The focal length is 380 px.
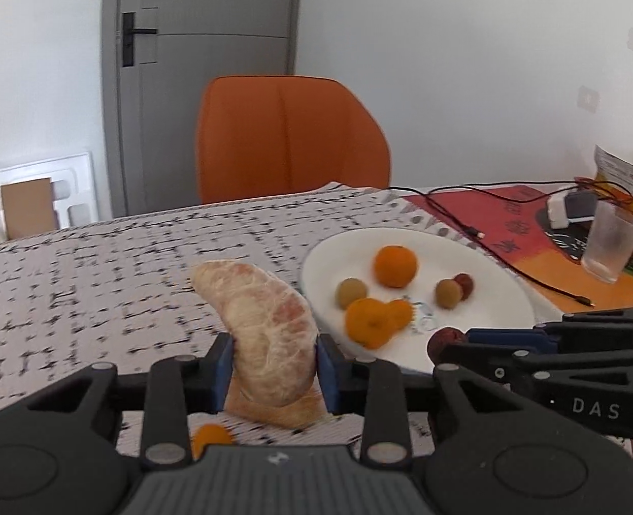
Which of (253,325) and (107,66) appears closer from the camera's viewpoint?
(253,325)

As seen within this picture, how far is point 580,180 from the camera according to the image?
1.983ft

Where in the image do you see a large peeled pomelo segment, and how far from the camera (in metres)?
[266, 331], 0.139 metres

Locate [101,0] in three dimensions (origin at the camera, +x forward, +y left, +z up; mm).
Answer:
(1052, 816, 1021)

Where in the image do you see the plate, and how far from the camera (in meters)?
(499,305), 0.318 meters

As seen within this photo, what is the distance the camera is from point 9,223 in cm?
119.5

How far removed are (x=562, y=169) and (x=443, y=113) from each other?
413 millimetres

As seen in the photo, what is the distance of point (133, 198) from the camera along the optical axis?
1.537m

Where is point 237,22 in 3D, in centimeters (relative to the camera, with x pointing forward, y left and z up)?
(140.5, 32.2, 103.6)

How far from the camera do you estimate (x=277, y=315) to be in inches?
5.68

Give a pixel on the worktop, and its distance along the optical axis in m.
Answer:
(27, 310), 0.258 m

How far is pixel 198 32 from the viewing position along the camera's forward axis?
1.340 meters

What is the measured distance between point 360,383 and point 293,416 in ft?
0.424

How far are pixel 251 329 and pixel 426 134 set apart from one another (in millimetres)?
1125

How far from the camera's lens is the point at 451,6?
0.876 metres

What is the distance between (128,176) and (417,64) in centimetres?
124.9

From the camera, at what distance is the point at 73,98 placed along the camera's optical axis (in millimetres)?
1204

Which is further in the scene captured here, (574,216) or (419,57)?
(419,57)

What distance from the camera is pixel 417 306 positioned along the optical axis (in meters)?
0.333

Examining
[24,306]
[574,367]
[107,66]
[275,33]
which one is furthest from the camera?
[275,33]
